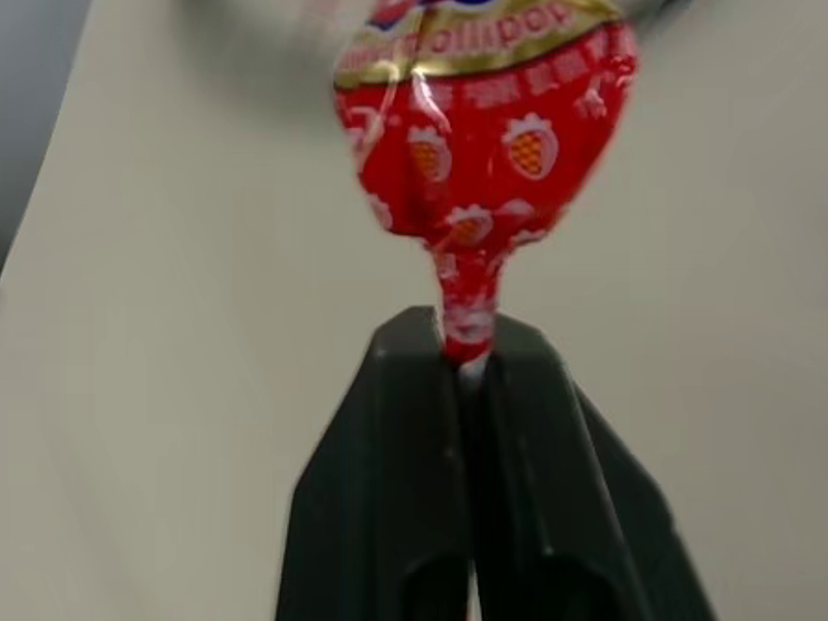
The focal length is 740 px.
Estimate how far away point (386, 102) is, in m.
0.07
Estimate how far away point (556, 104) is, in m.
0.07
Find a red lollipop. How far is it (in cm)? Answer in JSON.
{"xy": [484, 110], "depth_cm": 7.2}
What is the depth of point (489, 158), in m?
0.07
